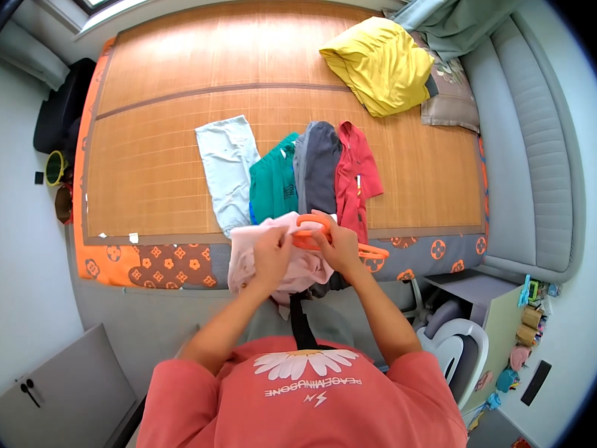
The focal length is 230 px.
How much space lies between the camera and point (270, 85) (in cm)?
75.7

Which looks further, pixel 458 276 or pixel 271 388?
pixel 458 276

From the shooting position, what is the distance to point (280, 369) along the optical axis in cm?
24.5

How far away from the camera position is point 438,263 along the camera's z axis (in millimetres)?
836

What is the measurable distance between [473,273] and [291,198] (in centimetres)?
121.0

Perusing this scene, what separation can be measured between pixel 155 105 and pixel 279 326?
3.012 feet

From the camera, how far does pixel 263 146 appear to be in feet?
2.52

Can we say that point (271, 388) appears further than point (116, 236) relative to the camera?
No

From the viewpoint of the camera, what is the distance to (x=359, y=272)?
41.1 centimetres

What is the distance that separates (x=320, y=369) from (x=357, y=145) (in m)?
0.73

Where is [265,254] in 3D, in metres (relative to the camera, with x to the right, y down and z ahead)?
(-0.059, 0.055, 0.404)

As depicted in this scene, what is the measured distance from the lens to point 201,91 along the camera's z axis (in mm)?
723

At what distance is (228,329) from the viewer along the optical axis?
0.34m

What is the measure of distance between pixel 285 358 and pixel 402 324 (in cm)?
22.1

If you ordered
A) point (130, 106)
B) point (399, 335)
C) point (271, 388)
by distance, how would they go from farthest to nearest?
1. point (130, 106)
2. point (399, 335)
3. point (271, 388)

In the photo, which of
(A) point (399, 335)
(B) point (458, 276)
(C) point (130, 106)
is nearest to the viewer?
(A) point (399, 335)

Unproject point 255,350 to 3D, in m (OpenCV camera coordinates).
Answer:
(-0.076, 0.235, 0.376)

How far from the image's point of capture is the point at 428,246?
0.84 meters

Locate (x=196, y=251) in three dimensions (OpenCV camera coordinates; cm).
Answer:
(-35.4, 9.5, 74.5)

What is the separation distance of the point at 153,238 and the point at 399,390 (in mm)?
855

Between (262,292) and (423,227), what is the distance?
2.376 feet

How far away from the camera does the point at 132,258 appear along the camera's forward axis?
2.298 feet

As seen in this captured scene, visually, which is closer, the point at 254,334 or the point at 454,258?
the point at 254,334
